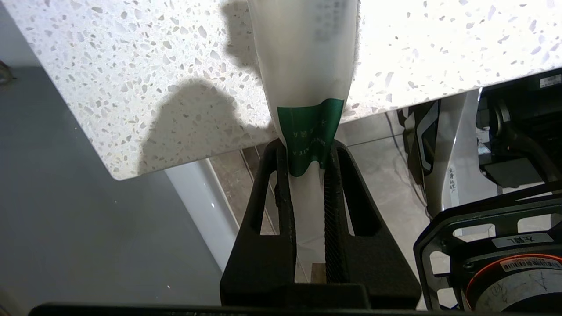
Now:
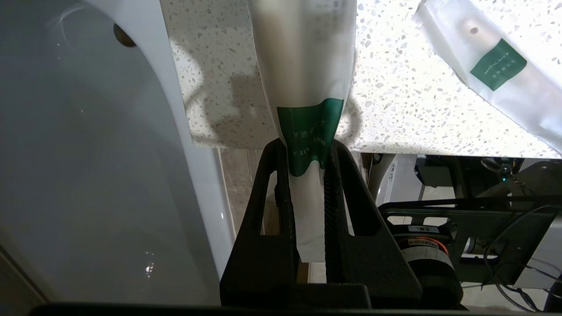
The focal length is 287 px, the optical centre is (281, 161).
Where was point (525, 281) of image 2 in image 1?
out of view
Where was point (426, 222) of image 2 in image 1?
[522, 227]
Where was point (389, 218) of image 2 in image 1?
[456, 233]
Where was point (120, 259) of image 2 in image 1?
out of view
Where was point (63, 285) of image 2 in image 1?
out of view
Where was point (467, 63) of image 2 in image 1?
out of view
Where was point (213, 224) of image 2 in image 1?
hidden
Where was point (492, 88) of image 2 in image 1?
out of view
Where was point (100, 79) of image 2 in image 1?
hidden
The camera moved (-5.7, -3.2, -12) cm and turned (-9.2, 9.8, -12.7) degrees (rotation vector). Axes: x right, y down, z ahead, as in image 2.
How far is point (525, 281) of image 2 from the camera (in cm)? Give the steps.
In image 1: out of view, so can't triangulate
Depth ~ 43.3 cm
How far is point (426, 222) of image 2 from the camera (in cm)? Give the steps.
In image 1: (522, 227)
Lens distortion: small
Corrected for the turn = (522, 227) rotated by (9.2, -9.8, 12.7) degrees = (430, 214)
Parallax in y = 214 - 222 = -8 px, too small to triangulate
Depth ~ 40.3 cm
